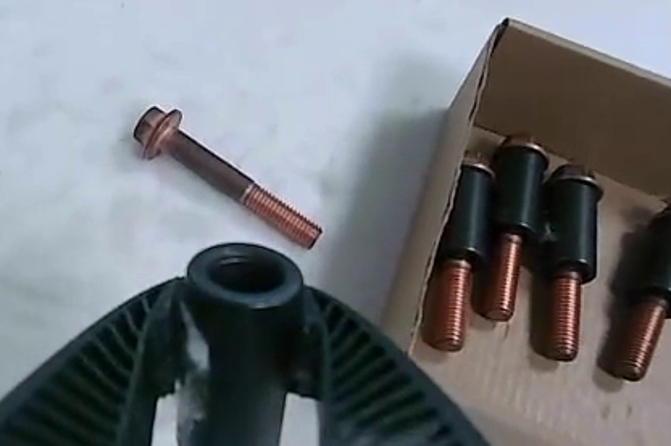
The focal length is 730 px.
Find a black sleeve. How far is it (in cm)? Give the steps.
Location: (236, 403)
Endpoints: (181, 355), (300, 364)
Apparent span = √((300 - 181)² + (364 - 355)²) = 119 px
True span ≈ 2.0 cm
Distance from the camera = focal length · true span / apparent span = 730 · 2.0 / 119 = 12.3 cm
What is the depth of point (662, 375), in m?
0.25
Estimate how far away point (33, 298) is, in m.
0.23
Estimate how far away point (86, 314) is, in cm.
23.1
